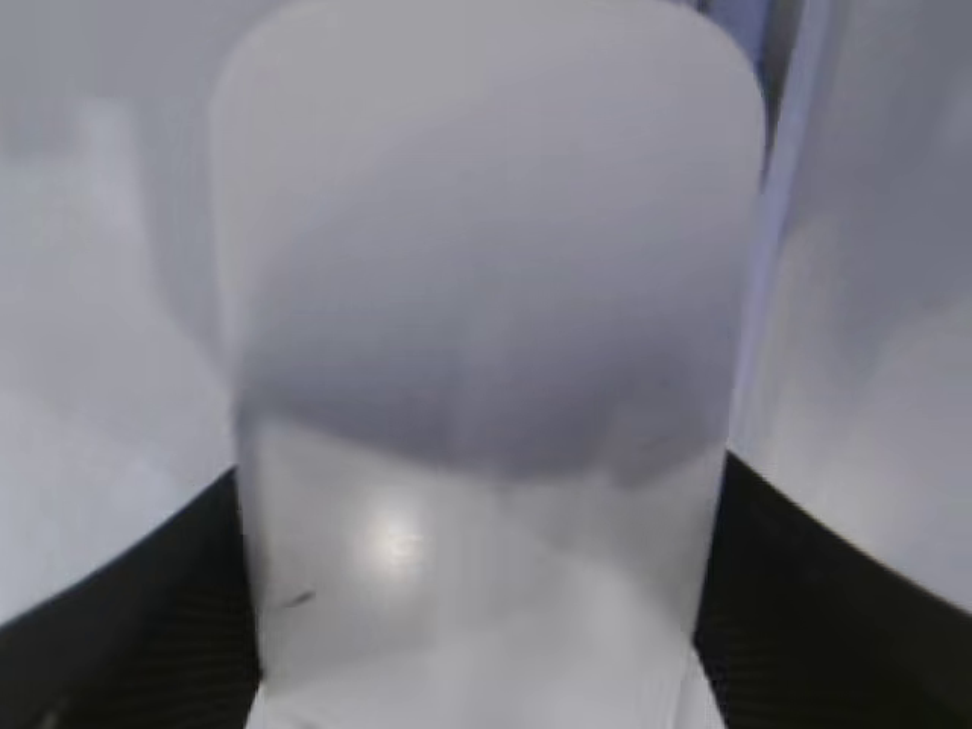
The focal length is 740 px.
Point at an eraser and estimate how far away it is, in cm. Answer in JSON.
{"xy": [486, 306], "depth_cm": 8.9}
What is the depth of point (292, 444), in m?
0.094
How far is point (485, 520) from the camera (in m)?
0.099
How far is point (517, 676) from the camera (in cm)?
10.9
